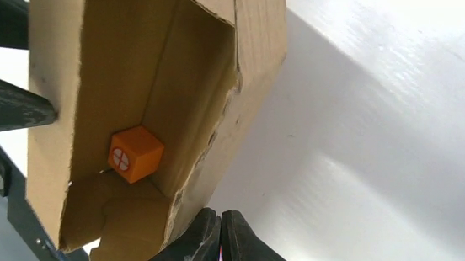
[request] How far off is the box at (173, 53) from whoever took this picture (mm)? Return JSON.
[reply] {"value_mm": 200}
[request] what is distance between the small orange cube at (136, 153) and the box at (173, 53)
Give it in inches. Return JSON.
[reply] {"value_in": 2.7}
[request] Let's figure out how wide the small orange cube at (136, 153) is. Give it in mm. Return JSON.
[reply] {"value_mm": 39}
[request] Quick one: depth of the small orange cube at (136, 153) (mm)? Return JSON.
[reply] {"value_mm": 223}
